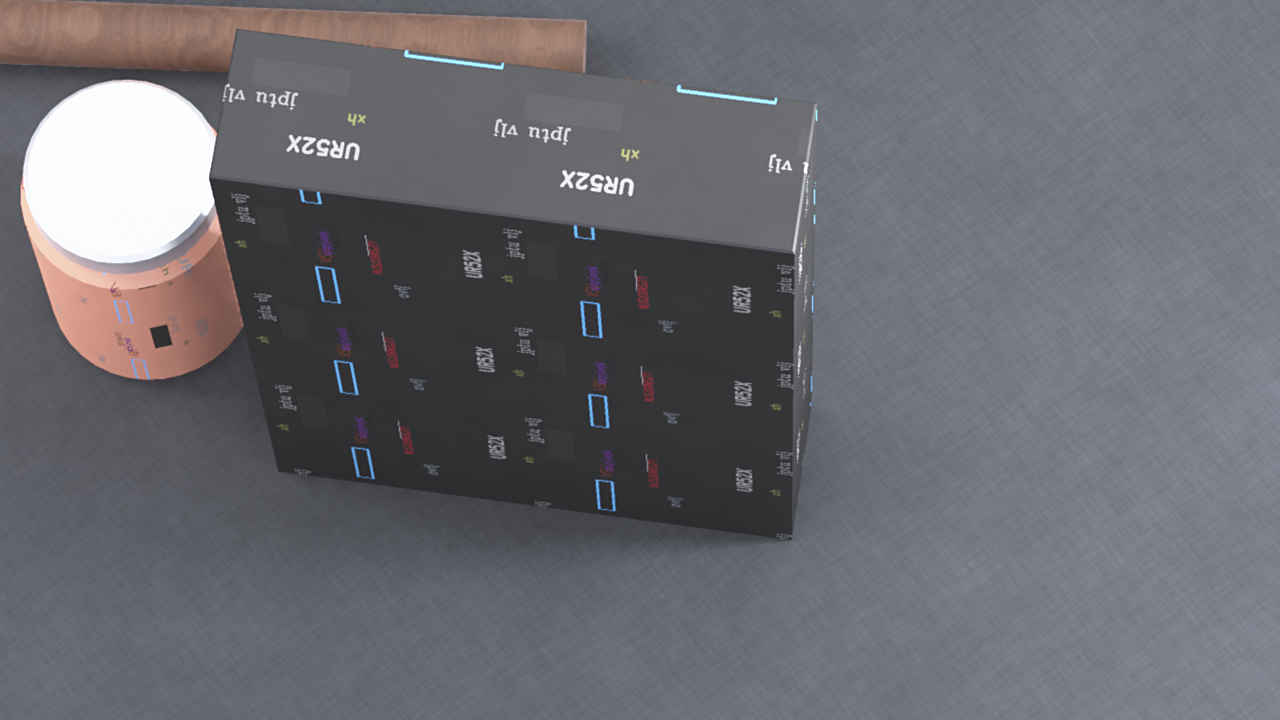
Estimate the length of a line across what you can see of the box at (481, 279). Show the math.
Actual span ≈ 21.3 cm
Edges: (225, 247), (812, 322)
Span in the image = √((812 − 225)² + (322 − 247)²) = 592 px
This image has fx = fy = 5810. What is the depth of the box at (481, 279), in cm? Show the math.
Depth = focal length × actual span ÷ span in the image = 5810 × 21.3 ÷ 592 = 209.0 cm
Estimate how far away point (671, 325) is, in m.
1.956
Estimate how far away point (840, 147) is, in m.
2.203
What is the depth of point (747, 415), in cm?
202.8
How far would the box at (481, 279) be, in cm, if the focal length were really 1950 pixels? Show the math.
Depth = focal length × actual span ÷ span in the image = 1950 × 21.3 ÷ 592 = 70.2 cm
